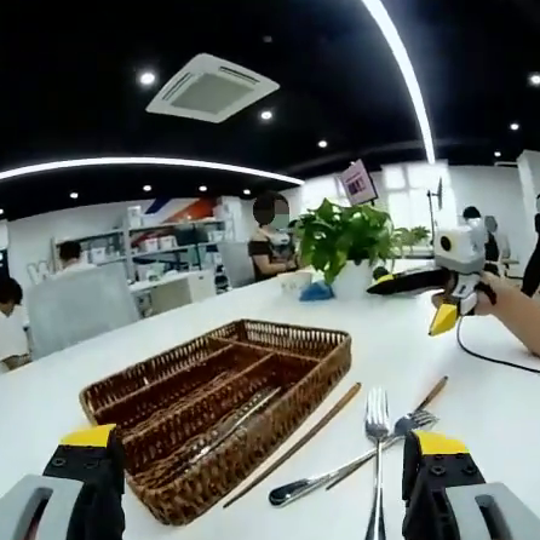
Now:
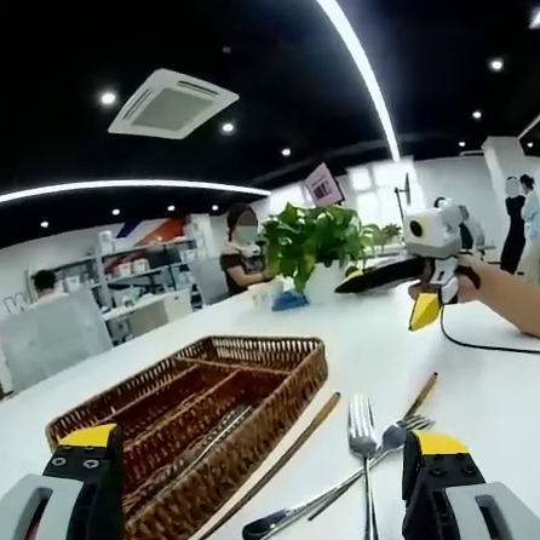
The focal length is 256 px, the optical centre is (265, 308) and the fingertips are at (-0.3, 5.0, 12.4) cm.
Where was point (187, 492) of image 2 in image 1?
[227, 456]
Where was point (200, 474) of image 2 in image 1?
[237, 441]
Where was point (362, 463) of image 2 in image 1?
[375, 444]
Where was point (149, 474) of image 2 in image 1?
[184, 441]
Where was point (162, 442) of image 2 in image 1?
[199, 413]
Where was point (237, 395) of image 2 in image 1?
[269, 376]
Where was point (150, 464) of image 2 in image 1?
[186, 432]
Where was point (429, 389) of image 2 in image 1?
[438, 390]
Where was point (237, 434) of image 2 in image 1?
[273, 410]
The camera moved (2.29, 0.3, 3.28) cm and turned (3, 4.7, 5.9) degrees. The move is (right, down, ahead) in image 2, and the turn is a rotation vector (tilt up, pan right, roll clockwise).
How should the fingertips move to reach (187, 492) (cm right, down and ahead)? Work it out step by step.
Same point in image 1: (227, 456)
Lens distortion: too large to triangulate
Depth by eye: about 14.2 cm
Right of the camera: about -5.6 cm
Down from the camera: about 13.2 cm
Offset = (right, down, depth) - fingertips = (-5.6, 13.2, 14.2) - (-0.3, 5.0, 12.4) = (-5.3, 8.2, 1.8) cm
Between the fingers? no
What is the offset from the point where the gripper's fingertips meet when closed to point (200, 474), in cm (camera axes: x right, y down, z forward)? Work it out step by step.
Same point in image 1: (237, 441)
Lens distortion: too large to triangulate
Depth by eye: about 15.4 cm
Right of the camera: about -4.8 cm
Down from the camera: about 12.1 cm
Offset = (right, down, depth) - fingertips = (-4.8, 12.1, 15.4) - (-0.3, 5.0, 12.4) = (-4.5, 7.1, 3.0) cm
Between the fingers? no
